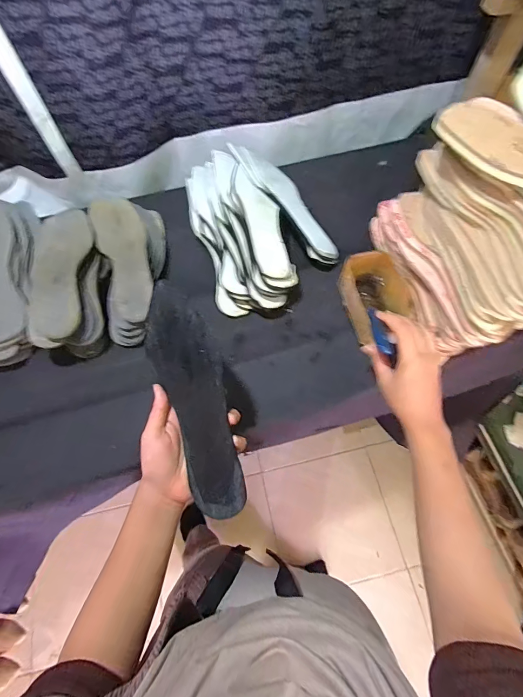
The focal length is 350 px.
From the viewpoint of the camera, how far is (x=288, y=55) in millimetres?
689

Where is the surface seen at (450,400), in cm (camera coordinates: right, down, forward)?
(40.2, 11.0, 75.3)

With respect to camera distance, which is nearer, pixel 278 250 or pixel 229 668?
pixel 229 668

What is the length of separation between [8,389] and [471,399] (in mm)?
835

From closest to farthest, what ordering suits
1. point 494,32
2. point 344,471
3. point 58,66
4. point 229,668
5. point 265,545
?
point 229,668
point 58,66
point 494,32
point 265,545
point 344,471

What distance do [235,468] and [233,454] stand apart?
0.047 ft

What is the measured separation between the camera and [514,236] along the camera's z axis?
381 millimetres

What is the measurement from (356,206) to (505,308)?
17.70 inches

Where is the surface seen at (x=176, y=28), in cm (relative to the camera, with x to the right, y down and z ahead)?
(-14.7, -55.2, 61.2)

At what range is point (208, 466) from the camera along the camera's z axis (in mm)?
366

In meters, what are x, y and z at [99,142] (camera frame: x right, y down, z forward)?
(-0.318, -0.402, 0.695)

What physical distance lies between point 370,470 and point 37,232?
120.3cm

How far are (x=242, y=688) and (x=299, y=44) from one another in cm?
91.9

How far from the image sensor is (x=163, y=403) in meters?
0.372

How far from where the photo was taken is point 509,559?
100.5cm

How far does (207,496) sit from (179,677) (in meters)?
0.149

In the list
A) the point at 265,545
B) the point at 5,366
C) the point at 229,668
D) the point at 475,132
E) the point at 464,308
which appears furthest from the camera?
the point at 265,545

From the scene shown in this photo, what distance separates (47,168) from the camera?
0.725 m

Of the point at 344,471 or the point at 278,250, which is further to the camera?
the point at 344,471

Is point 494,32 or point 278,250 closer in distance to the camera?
point 278,250

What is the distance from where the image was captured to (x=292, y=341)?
545 mm

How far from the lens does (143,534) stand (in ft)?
1.208

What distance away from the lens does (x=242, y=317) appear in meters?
0.552
